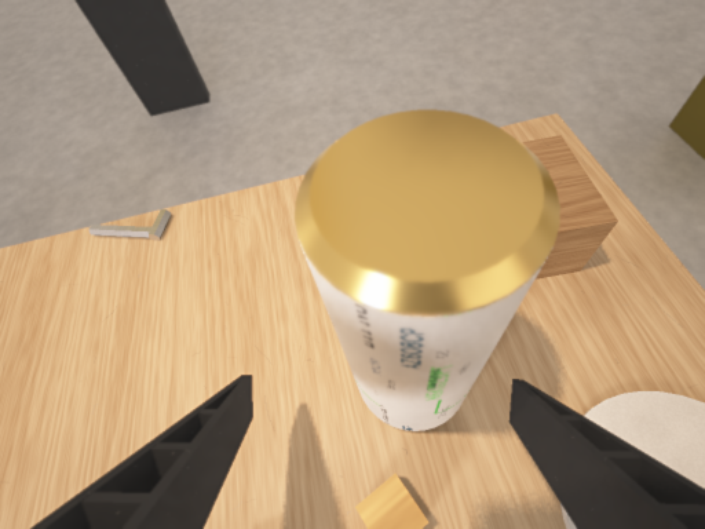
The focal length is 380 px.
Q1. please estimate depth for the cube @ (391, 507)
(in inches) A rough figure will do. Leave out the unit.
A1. 6

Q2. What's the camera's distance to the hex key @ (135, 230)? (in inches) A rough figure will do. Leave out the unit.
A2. 10

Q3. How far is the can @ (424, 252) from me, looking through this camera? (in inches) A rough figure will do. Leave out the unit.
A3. 3

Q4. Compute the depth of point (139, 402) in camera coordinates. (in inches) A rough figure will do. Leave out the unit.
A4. 8

